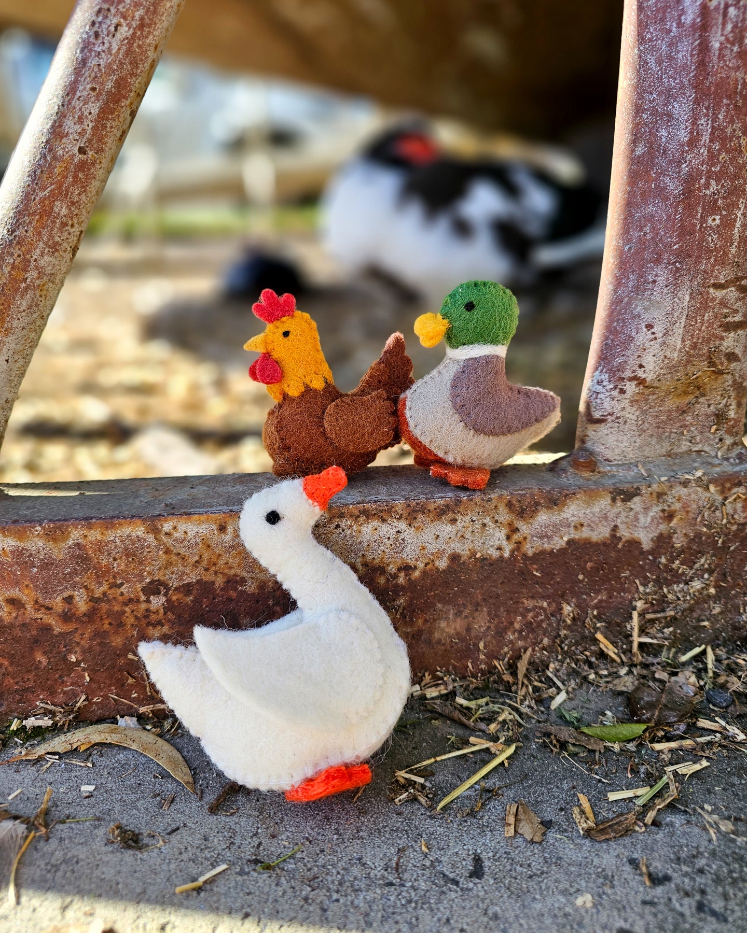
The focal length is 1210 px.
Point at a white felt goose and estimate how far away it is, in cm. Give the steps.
Pixel: (293, 662)
Edges: (288, 797), (307, 478)
Apparent size = sqrt((307 - 288)^2 + (797 - 478)^2) = 320 px
Real size: about 10.2 cm
Depth = focal length * real size / apparent size = 1210 * 10.2 / 320 = 38.6 cm
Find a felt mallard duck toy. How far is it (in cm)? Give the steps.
Pixel: (471, 390)
Edges: (468, 485), (477, 282)
Apparent size = sqrt((477 - 468)^2 + (485 - 282)^2) = 203 px
Real size: about 6.9 cm
Depth = focal length * real size / apparent size = 1210 * 6.9 / 203 = 41.1 cm
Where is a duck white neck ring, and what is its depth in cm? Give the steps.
Pixel: (477, 351)
Edges: (446, 353), (507, 348)
Apparent size = sqrt((507 - 446)^2 + (353 - 348)^2) = 61 px
Real size: about 2.1 cm
Depth = focal length * real size / apparent size = 1210 * 2.1 / 61 = 41.7 cm
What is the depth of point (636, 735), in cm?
42.4
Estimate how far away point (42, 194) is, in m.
0.413
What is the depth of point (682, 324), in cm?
43.0
